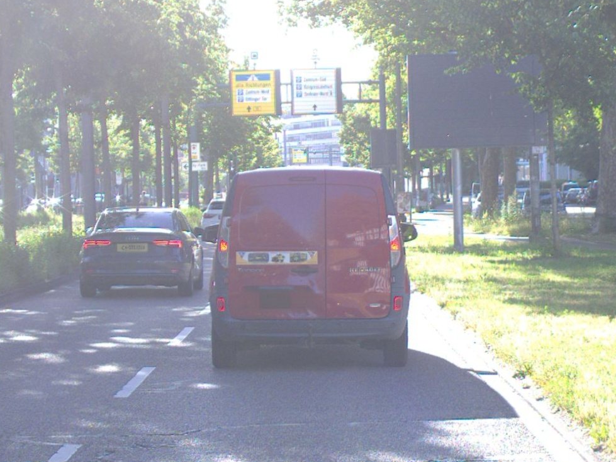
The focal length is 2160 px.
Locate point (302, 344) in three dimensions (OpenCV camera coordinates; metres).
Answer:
(-0.04, 0.94, 18.01)

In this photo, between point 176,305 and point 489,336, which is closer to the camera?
point 489,336

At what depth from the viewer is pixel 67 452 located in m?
13.0

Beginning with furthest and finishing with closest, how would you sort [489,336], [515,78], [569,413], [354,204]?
[515,78] > [489,336] > [354,204] > [569,413]

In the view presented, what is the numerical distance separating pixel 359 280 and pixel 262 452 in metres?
5.17

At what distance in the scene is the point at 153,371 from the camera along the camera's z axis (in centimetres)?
1891

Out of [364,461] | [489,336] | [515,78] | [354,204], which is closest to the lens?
[364,461]

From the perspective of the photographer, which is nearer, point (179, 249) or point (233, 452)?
point (233, 452)

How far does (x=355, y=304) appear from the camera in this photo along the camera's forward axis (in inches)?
710

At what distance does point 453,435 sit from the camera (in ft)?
45.4

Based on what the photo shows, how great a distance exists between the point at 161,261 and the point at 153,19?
64.9ft

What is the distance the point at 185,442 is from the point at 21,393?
12.5ft

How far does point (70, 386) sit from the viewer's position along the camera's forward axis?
17.6 m

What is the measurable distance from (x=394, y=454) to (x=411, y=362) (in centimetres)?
562

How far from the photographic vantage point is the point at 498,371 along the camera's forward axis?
62.0 feet

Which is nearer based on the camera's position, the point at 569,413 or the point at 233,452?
the point at 233,452

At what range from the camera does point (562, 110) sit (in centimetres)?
4252

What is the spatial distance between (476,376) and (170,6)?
1338 inches

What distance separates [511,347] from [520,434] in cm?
662

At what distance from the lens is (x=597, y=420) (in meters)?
13.6

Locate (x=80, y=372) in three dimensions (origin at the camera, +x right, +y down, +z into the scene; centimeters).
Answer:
(-199, 123, 1893)

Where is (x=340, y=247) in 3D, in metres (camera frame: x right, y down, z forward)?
(0.27, 0.13, 18.00)

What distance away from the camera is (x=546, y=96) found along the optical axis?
42.9 meters
